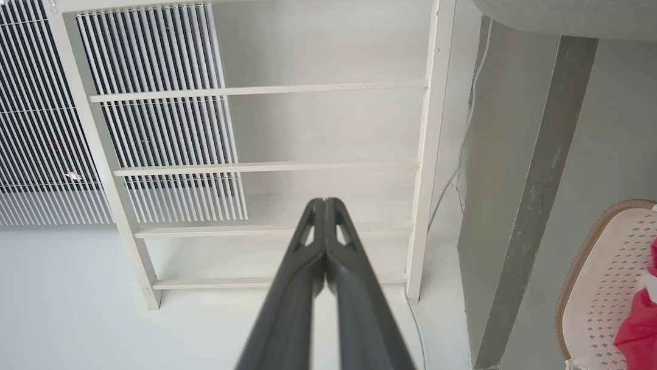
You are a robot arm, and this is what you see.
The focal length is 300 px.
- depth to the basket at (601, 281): 16.8 inches
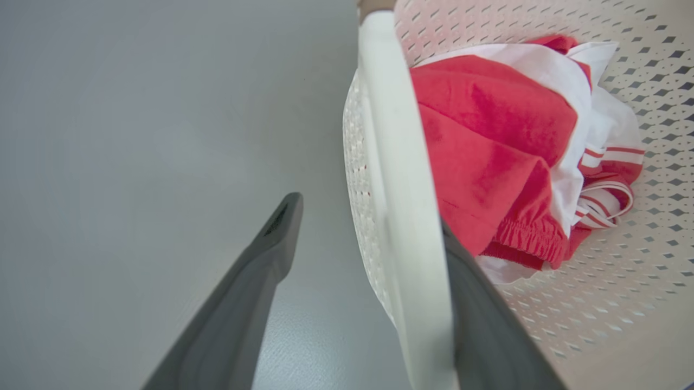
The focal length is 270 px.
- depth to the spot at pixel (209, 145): 8.3 inches
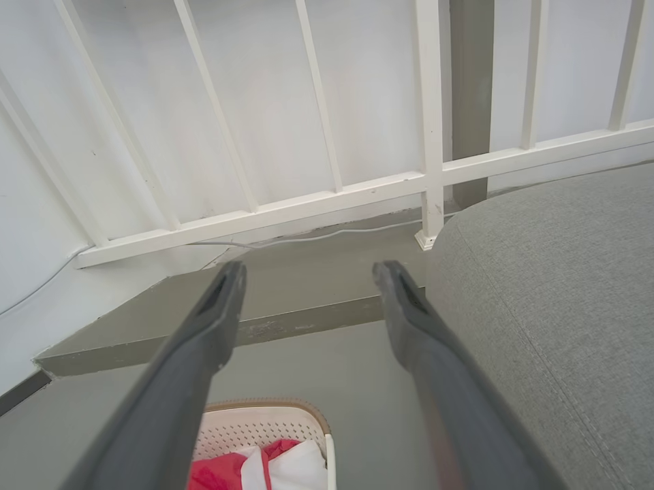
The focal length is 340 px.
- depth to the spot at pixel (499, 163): 28.5 inches
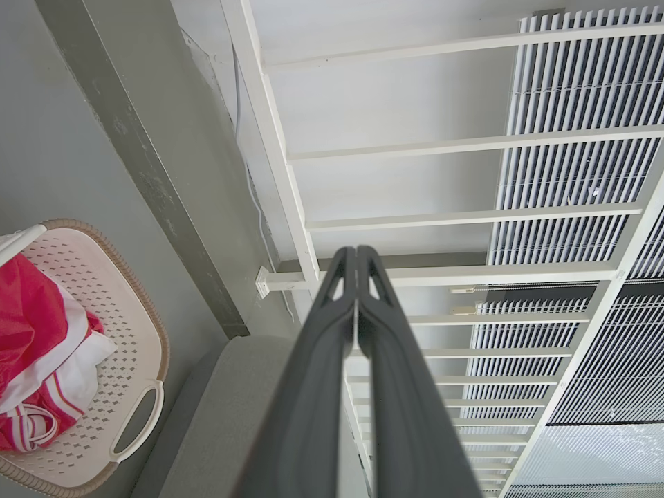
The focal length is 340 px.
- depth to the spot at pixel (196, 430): 24.2 inches
